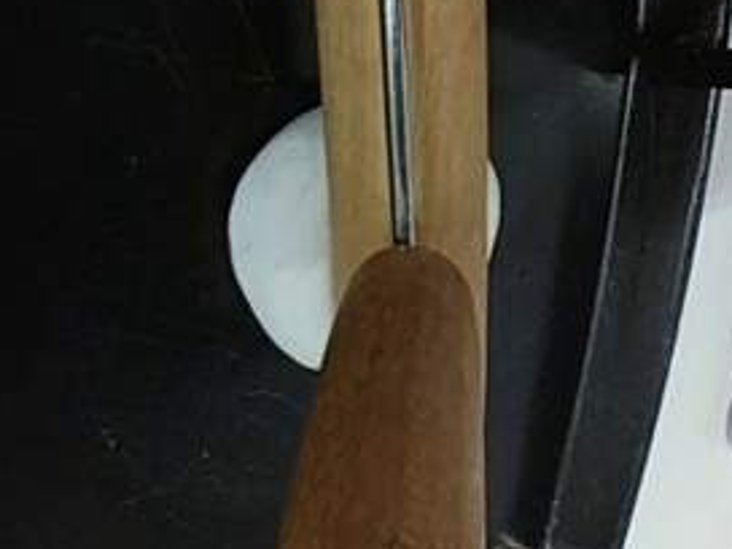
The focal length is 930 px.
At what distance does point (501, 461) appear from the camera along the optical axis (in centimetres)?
28.6

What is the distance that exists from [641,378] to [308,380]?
0.125 m

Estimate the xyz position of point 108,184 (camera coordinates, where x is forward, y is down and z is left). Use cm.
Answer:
(17.0, -1.6, 4.9)

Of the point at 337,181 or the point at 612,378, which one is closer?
the point at 337,181

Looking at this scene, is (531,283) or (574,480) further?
(574,480)

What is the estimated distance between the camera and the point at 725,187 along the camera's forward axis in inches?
13.03

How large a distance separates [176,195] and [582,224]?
0.139 meters

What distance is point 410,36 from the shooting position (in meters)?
0.142

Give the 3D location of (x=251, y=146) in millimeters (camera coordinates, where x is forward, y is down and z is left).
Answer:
(188, -26, 24)

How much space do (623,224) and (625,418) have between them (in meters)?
0.065

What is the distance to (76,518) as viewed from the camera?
190mm

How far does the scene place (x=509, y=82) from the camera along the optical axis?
0.765 ft

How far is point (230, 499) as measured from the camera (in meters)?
0.216

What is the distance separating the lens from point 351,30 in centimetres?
14.5

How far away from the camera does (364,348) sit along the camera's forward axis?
125 millimetres

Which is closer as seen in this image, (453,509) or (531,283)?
(453,509)

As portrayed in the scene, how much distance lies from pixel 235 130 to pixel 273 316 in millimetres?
42
